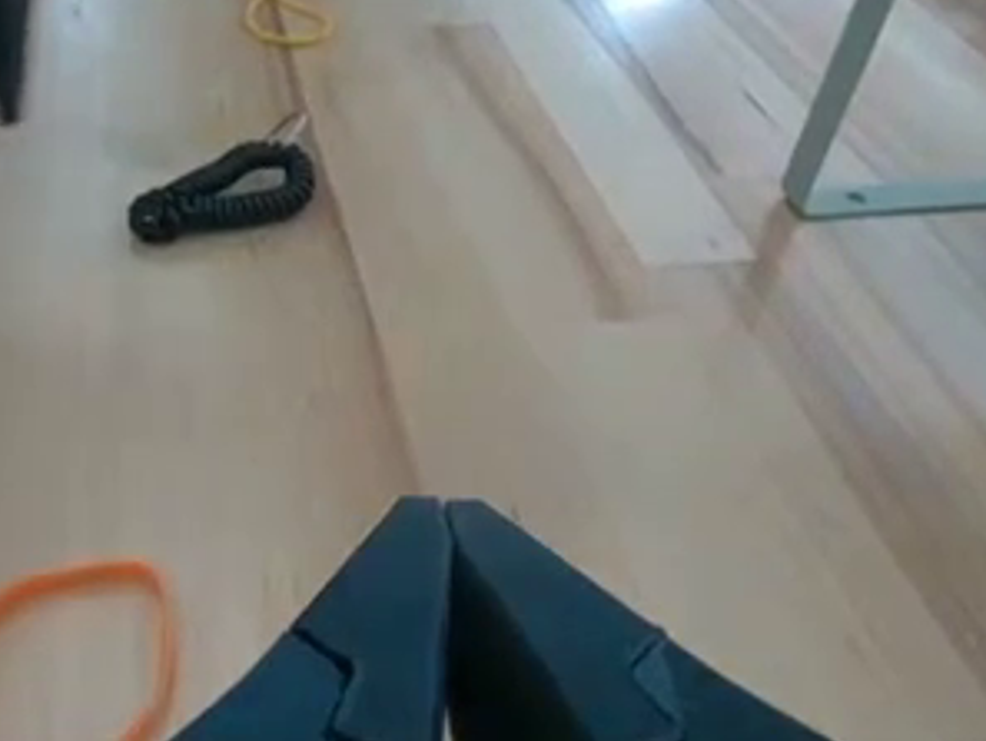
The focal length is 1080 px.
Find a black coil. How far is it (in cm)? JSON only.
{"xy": [184, 211], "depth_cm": 33.9}
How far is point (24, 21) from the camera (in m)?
0.30
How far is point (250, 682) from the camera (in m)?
0.07
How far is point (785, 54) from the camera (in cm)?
47.6
